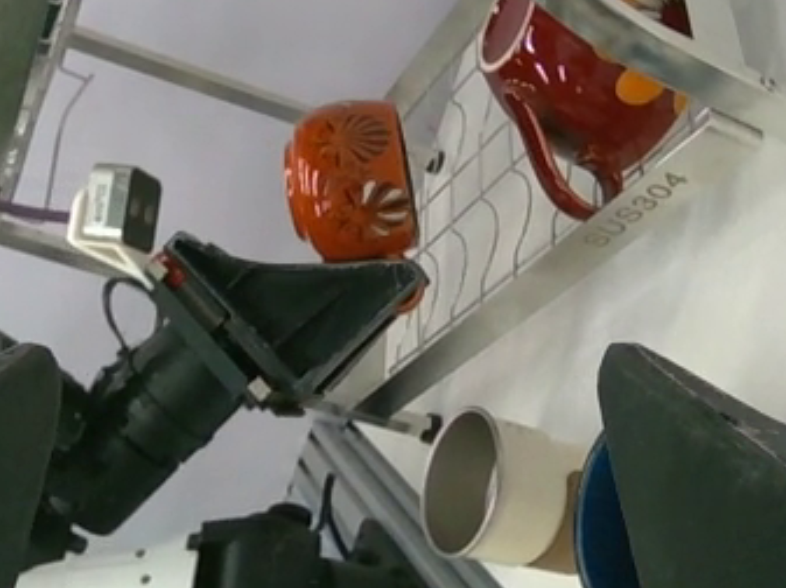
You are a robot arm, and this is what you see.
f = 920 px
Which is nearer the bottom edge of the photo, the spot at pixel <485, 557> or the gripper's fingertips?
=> the spot at pixel <485, 557>
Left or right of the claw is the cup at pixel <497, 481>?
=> right
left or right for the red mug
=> right
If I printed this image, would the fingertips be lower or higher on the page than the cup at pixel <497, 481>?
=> higher
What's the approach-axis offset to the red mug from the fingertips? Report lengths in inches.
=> 9.9
